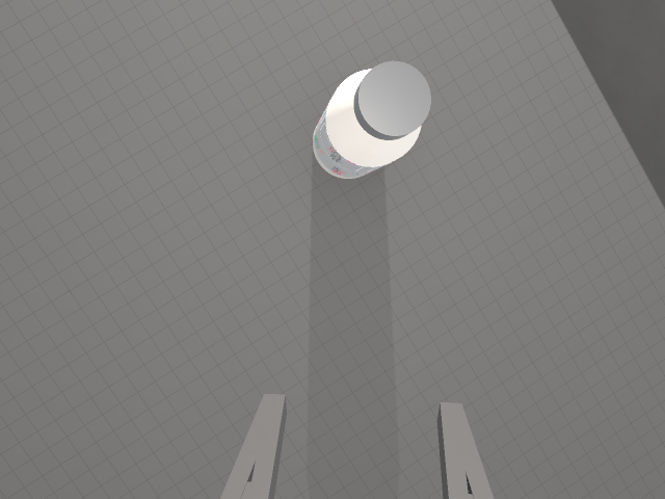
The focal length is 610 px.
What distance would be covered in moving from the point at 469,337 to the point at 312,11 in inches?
9.01

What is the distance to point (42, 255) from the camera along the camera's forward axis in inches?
14.44

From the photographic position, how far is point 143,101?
369 millimetres

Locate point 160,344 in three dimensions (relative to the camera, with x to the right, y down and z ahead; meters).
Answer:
(-0.106, 0.058, 0.377)

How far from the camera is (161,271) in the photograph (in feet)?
1.230

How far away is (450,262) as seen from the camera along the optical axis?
395 millimetres

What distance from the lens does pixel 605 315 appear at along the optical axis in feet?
1.340

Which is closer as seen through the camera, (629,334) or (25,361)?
(25,361)

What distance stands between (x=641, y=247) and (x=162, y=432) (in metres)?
0.334

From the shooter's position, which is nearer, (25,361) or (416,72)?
(416,72)

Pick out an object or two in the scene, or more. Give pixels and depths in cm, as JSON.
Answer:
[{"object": "bottle", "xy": [372, 120], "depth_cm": 24.6}]

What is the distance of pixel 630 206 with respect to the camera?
407mm

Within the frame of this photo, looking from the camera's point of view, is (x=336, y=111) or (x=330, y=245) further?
(x=330, y=245)

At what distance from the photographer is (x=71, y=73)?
0.364 meters

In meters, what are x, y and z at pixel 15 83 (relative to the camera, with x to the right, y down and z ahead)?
(-0.186, -0.097, 0.361)

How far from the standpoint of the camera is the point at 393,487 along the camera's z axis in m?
0.397

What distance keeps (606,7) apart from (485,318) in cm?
68.7

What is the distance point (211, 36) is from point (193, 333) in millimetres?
181
